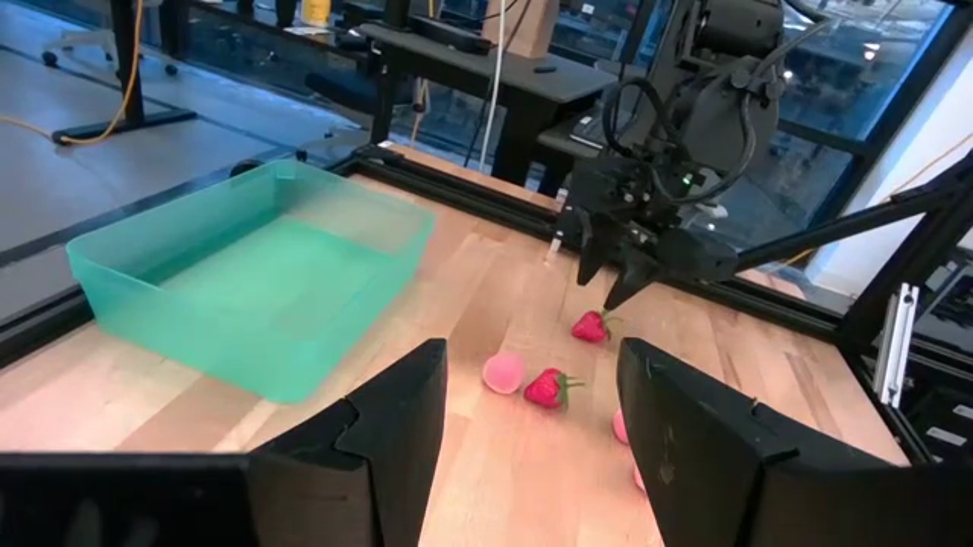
The gripper's remaining advance to be level with the strawberry at pixel (590, 325) is 0.367 meters.
Lining my fingers up with the strawberry at pixel (590, 325) takes a sideways move of 0.092 meters right.
The side offset from the fingertips to the tray at pixel (244, 274) works out to 0.238 meters left.
Looking down the gripper's axis, the fingertips are behind the tray at pixel (244, 274) by 0.327 meters.
